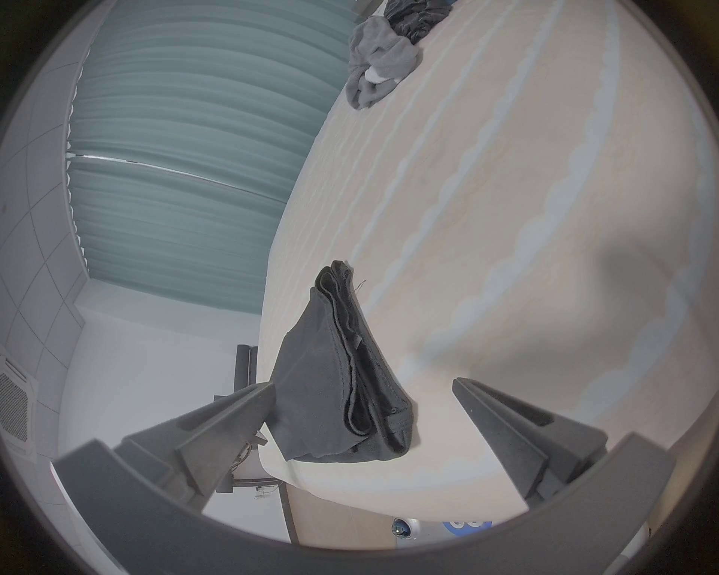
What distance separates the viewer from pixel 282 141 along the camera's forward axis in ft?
3.83

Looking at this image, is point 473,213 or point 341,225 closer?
point 473,213

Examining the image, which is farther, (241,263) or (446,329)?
(241,263)

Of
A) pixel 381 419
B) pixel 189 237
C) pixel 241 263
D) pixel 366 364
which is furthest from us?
pixel 241 263

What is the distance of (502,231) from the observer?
94 millimetres

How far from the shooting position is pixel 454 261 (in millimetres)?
120

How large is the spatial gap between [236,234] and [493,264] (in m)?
2.00

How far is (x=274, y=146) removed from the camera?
117.9cm

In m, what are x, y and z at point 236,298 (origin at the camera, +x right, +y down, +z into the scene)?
(-1.512, 0.123, 2.159)

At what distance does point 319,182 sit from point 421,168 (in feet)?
1.38

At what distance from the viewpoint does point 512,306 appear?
8.4cm

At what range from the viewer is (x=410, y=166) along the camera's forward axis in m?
0.18

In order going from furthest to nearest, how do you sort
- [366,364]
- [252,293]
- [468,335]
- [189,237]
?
[252,293], [189,237], [366,364], [468,335]

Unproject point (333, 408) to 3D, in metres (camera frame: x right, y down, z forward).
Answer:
(-0.025, 0.117, 0.170)

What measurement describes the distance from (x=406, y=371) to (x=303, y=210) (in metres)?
0.60

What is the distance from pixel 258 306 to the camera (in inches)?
93.70

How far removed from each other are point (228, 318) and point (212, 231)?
45.98 inches

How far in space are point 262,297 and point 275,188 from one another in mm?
1371

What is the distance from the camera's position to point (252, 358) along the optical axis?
2.08 m

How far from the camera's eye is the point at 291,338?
0.30 metres

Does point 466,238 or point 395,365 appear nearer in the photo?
point 466,238

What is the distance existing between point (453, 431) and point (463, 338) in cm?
5.6

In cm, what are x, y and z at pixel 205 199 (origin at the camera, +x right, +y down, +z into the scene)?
(-128.5, -74.2, 127.8)
